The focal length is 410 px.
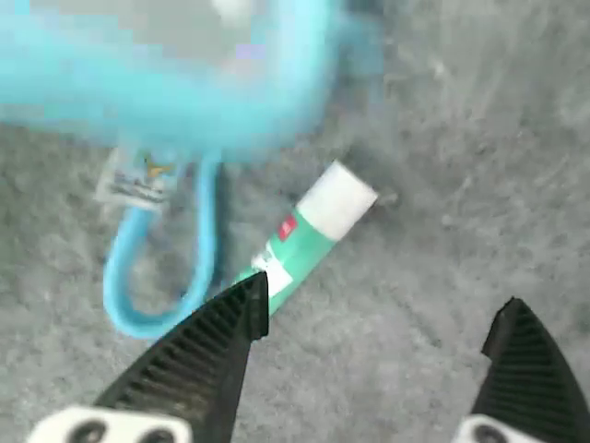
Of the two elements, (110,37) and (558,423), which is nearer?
(558,423)

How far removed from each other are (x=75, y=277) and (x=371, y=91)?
5.43 inches

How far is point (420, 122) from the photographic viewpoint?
0.151m

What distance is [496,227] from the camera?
0.162 m

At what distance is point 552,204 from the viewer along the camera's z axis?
0.159 m

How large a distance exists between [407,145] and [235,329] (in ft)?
0.303

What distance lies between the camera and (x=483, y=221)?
162mm

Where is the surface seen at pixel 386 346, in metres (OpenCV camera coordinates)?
(0.036, 0.053, 0.178)

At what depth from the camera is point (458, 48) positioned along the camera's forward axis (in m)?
0.145

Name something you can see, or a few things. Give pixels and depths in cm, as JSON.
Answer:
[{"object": "white tag", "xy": [130, 180], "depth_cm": 15.8}, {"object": "green-and-white glue stick", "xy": [314, 232], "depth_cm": 14.7}]

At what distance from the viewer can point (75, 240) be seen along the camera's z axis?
0.543ft

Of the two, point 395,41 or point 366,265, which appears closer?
point 395,41

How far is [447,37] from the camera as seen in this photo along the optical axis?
14.4 cm

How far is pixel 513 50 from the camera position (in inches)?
5.69

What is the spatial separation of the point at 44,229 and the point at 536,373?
172mm

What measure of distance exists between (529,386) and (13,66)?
179 mm

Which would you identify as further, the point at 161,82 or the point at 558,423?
the point at 161,82

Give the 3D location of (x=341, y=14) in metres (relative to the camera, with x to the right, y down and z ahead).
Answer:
(0.013, -0.070, 0.141)
